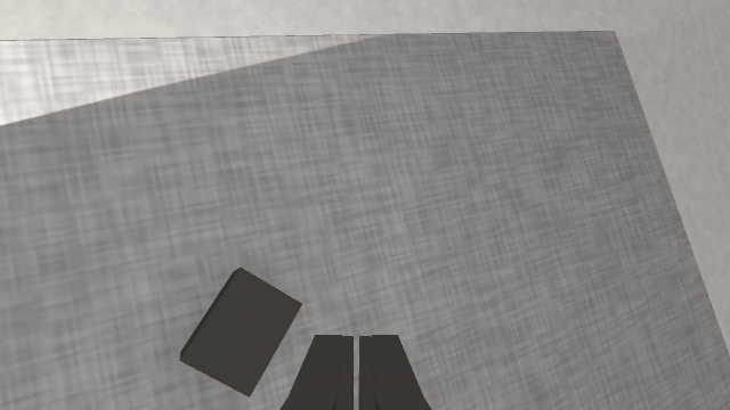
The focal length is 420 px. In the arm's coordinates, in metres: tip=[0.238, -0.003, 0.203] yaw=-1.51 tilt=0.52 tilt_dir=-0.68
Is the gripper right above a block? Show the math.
Block: at (241, 331)
Where the gripper would land: (239, 323)
Offset right in the image ≈ 0.002 m
Offset up in the image ≈ -0.005 m
Image right, in the arm's axes = (cos(yaw), sin(yaw)) = (cos(-1.51), sin(-1.51)) = (0.061, -0.998)
Image up, in the arm's axes = (-sin(yaw), cos(yaw)) = (0.998, 0.061)
Move = offset right × image right + offset up × image up = 0.002 × (0.061, -0.998) + (-0.005) × (0.998, 0.061) = (-0.005, -0.002) m
New position = tip + move = (0.238, -0.003) + (-0.005, -0.002) = (0.233, -0.005) m
Distance to move = √((-0.005)² + (-0.002)²) = 0.005 m
Lined up (within 0.02 m)? 0.005 < 0.02, so yes
